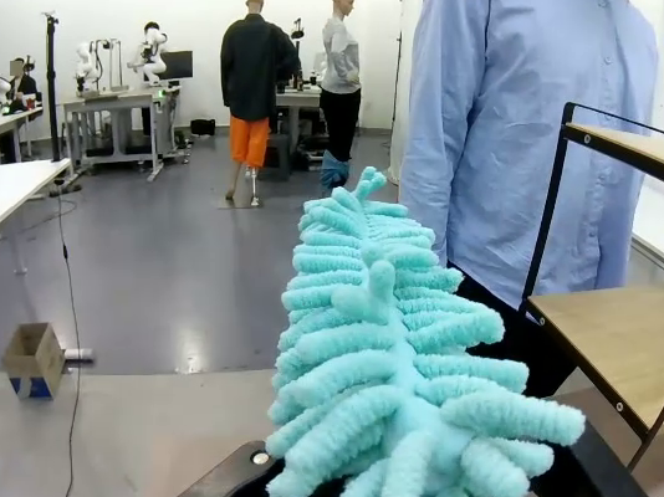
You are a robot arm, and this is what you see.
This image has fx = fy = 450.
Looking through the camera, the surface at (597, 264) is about 654 mm away.
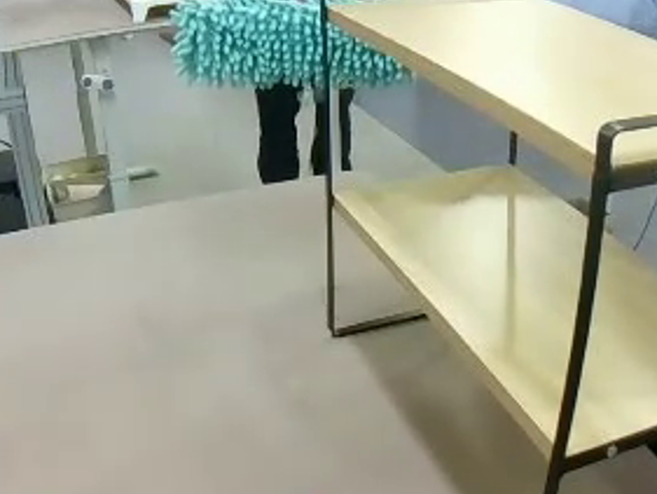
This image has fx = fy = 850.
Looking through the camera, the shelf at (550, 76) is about 517 mm away.
